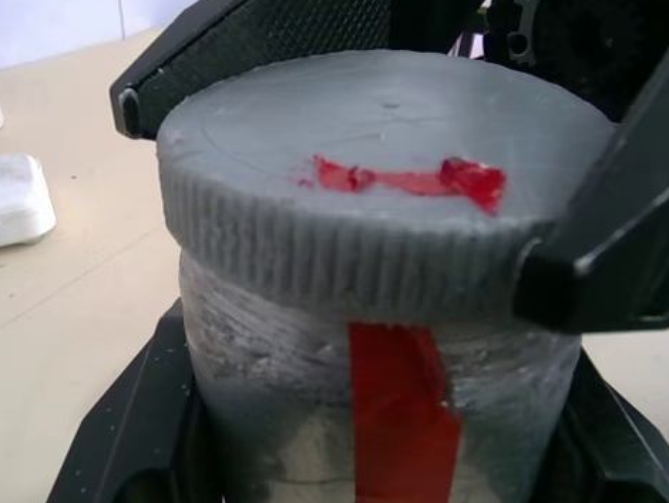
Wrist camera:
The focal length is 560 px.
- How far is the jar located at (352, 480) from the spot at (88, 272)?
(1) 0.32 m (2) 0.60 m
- (1)
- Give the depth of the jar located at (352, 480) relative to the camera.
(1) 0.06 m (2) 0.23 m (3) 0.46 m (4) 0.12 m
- (1)
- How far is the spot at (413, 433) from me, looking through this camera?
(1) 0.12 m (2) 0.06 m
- (2)
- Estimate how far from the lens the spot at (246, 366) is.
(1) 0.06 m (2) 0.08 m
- (1)
